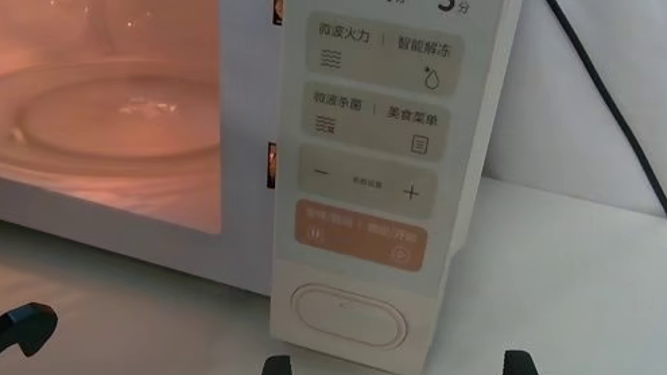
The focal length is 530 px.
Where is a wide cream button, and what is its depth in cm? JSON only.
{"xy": [348, 317], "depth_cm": 25.5}
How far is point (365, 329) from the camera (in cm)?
25.6
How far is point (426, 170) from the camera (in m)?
0.212
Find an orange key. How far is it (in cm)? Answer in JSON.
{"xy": [361, 236], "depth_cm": 23.3}
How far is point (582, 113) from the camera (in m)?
0.478
